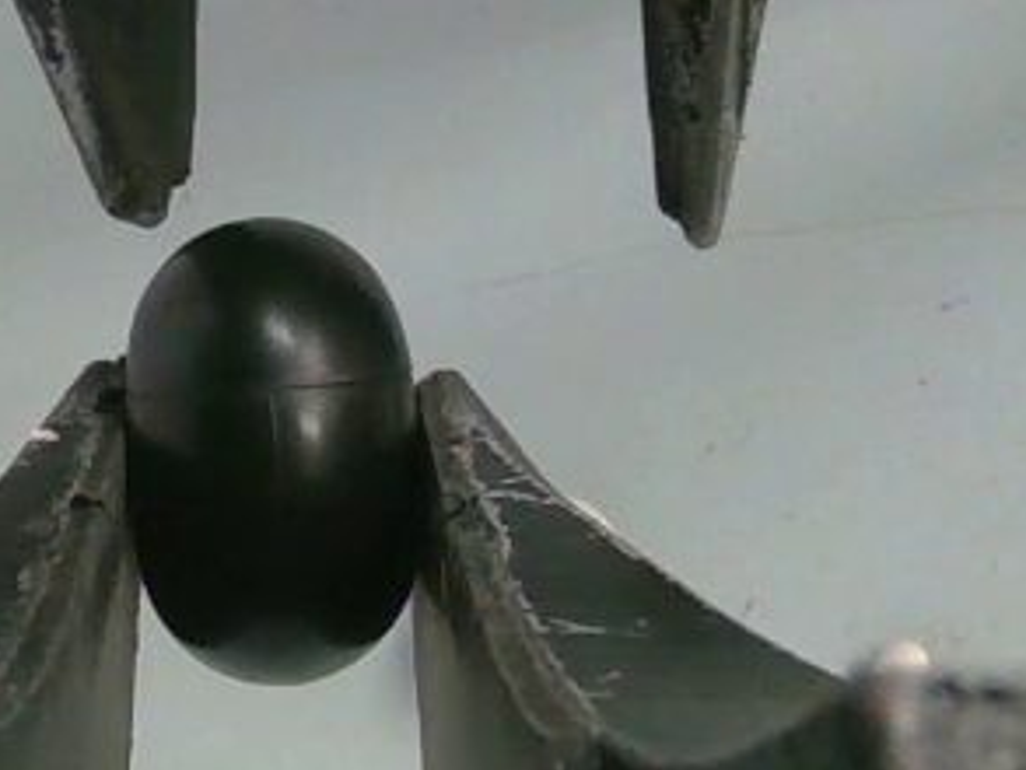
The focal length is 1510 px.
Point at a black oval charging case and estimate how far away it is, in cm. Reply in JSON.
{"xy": [274, 446], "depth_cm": 11.7}
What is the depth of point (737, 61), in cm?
14.3
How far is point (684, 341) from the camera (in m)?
0.478
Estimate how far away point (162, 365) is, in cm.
12.4
